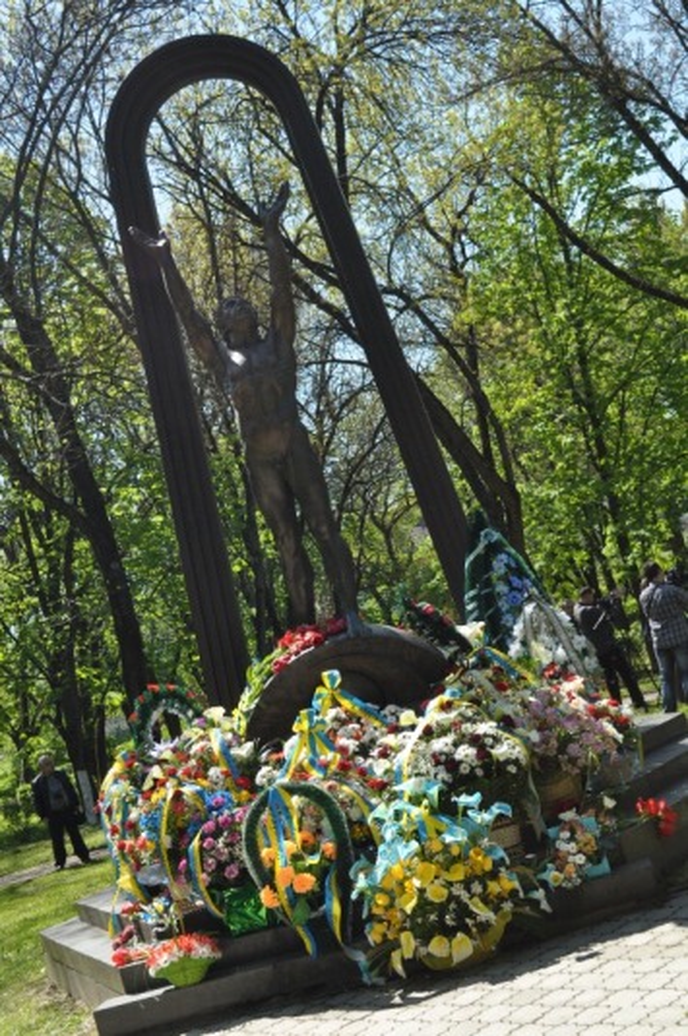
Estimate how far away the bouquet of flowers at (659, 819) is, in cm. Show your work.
Opposite edges: (639, 798), (676, 829)
Actual size: about 26.2 cm
Apparent size = sqrt((676 - 639)^2 + (829 - 798)^2) = 48 px
Focal length: about 1460 px
Depth = focal length * actual size / apparent size = 1460 * 26.2 / 48 = 796.9 cm
